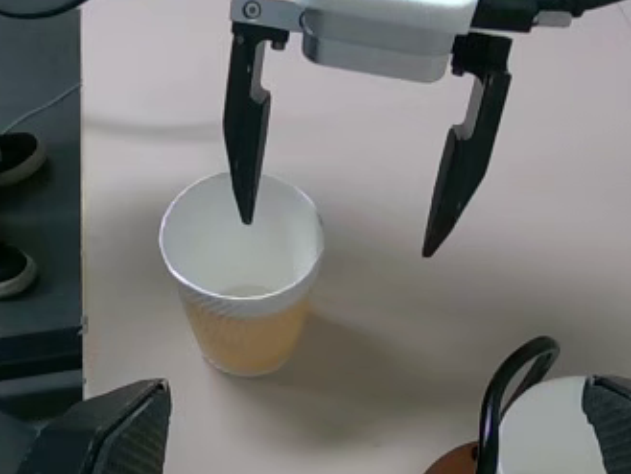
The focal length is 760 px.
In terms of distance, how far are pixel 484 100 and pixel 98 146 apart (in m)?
0.273

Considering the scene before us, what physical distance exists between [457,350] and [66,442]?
1.100 feet

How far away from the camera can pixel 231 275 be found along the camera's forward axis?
1.239 feet

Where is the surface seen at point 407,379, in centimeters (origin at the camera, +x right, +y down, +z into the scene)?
(4.7, 7.2, 38.2)

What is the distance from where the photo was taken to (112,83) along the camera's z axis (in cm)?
50.4

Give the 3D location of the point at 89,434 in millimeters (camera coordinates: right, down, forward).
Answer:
(-23, 20, 76)

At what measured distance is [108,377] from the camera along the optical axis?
37.2cm

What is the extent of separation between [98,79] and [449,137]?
292mm

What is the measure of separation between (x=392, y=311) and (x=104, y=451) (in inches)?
13.30

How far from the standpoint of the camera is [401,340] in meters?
0.395

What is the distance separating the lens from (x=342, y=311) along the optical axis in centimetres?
40.4

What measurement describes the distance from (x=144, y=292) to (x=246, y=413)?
8.9 centimetres

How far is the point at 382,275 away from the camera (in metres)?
0.419

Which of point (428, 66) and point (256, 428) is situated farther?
point (256, 428)

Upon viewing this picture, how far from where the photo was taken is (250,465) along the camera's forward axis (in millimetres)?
350

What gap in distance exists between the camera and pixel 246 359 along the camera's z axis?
1.186 ft

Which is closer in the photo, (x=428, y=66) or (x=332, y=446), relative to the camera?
(x=428, y=66)

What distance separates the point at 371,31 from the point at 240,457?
22.7cm

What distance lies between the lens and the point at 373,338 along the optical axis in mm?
395

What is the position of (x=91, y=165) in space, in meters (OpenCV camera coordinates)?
(-0.134, -0.042, 0.459)
